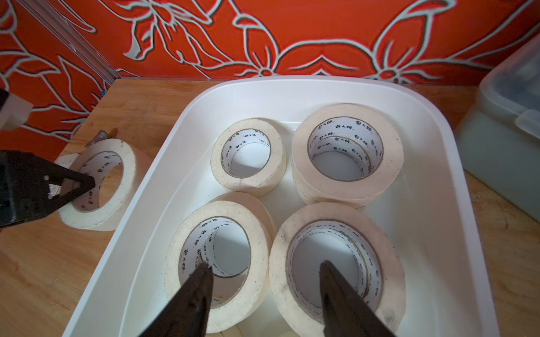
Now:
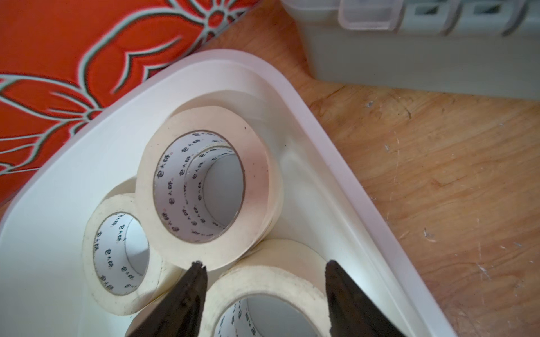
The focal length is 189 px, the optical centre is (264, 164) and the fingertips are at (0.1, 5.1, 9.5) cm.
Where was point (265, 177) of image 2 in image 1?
[395, 171]
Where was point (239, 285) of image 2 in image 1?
[340, 213]
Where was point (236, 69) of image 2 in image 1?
[415, 107]
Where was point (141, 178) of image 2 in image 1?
[307, 121]
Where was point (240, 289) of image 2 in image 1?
[339, 216]
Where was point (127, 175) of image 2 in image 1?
[273, 117]
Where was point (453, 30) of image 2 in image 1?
out of view
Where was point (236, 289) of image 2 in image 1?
[337, 214]
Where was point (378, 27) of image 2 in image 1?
out of view
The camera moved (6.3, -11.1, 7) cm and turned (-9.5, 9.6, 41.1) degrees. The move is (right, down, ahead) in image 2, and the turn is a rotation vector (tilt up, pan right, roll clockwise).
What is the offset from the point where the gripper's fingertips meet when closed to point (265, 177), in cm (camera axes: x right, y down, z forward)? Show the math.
In image 1: (395, 171)
Lens distortion: small
Corrected for the turn = (395, 171) rotated by (9.5, -9.6, -41.1) degrees = (323, 69)
Shift in y = 69 - 177 = -108 px
Pixels from centre = 69 - 164 = -95 px
Depth = (focal length * move down - pixels from centre * move ahead) / shift = (189 * (-11.1) - (-95) * 7) / (-108) = (-2097.9 - (-665)) / (-108) = -1432.9 / (-108) = 13.3 cm
Right of the camera = (x - centre x) * depth / focal length = (265 - 264) * 13.3 / 189 = 0.1 cm
Down from the camera = (y - centre y) * depth / focal length = (177 - 164) * 13.3 / 189 = 0.9 cm
Offset = (right, down, depth) - fingertips = (0.1, 0.9, 13.3) - (0.1, 5.1, 9.5) = (0.0, -4.2, 3.8) cm
If I closed now, would that point be between the fingertips? no
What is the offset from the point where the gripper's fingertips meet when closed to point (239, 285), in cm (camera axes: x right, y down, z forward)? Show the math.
In image 1: (340, 213)
Lens distortion: small
Corrected for the turn = (340, 213) rotated by (9.5, -9.6, -41.1) degrees = (309, 134)
Shift in y = 134 - 285 = -151 px
Pixels from centre = 134 - 164 = -30 px
Depth = (focal length * move down - pixels from centre * move ahead) / shift = (189 * (-11.1) - (-30) * 7) / (-151) = (-2097.9 - (-210)) / (-151) = -1887.9 / (-151) = 12.5 cm
Right of the camera ~ -1.6 cm
Down from the camera ~ 7.4 cm
Offset = (right, down, depth) - fingertips = (-1.6, 7.4, 12.5) - (0.1, 5.1, 9.5) = (-1.7, 2.3, 3.0) cm
If I closed now, would that point be between the fingertips? no
